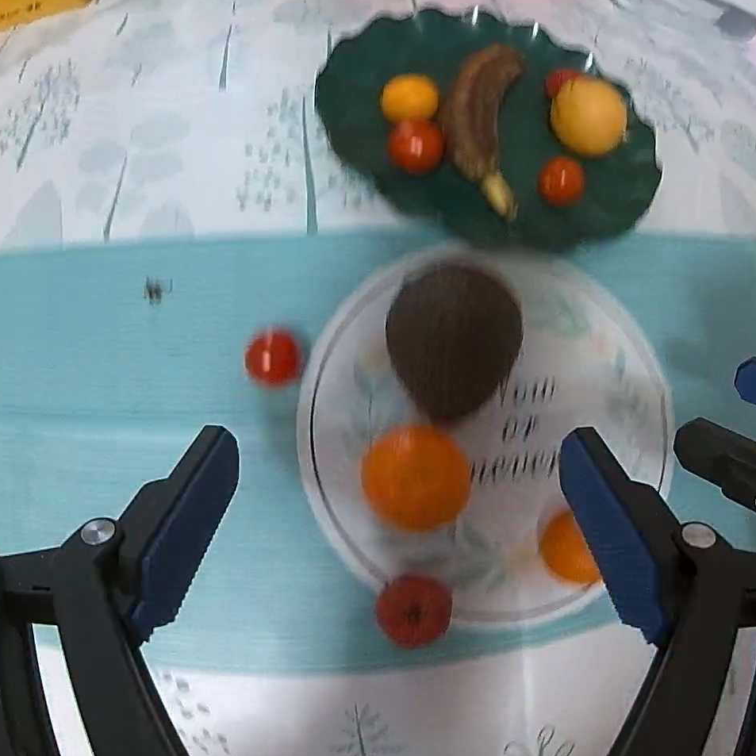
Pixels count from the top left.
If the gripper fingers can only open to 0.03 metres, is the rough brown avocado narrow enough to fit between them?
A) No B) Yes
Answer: A) No
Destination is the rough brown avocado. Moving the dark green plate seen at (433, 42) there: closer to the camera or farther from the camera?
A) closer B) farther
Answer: A) closer
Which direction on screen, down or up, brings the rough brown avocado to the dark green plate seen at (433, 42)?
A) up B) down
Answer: A) up
